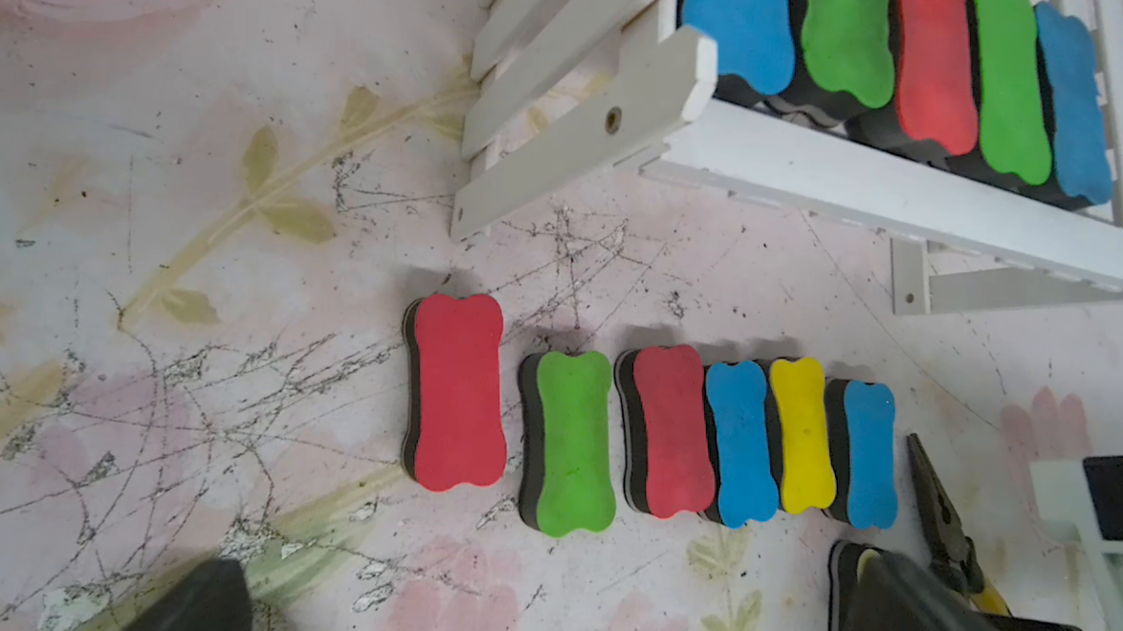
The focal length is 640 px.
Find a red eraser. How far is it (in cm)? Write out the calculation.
Location: (452, 330)
Edge pixels: (411, 392), (500, 392)
Size in the image = 500 - 411 = 89 px
Real size ≈ 3.5 cm
Distance from the camera = focal length * real size / size in the image = 640 * 3.5 / 89 = 25.2 cm
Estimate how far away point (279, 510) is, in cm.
24.1
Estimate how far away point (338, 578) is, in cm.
24.6
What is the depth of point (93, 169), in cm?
23.3
